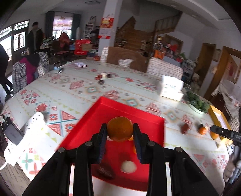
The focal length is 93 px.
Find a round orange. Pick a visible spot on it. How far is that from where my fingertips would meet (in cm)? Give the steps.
Where the fingertips would meet: pixel (119, 126), depth ≈ 13.1 cm
Round orange: pixel (120, 129), depth ≈ 10.1 cm
Ahead = object depth − fingertip depth = 10.1 − 13.1 = -3.0 cm
Right of the fingertips ≈ 0.0 cm
Down from the fingertips ≈ -0.4 cm
Total distance = √(ahead² + right² + down²) = √((-3.0)² + 0.0² + (-0.4)²) = 3.0 cm
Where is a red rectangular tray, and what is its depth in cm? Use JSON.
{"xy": [114, 108], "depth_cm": 32.5}
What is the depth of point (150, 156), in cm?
6.7
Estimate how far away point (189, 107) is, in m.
0.439
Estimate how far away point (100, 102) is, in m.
0.327
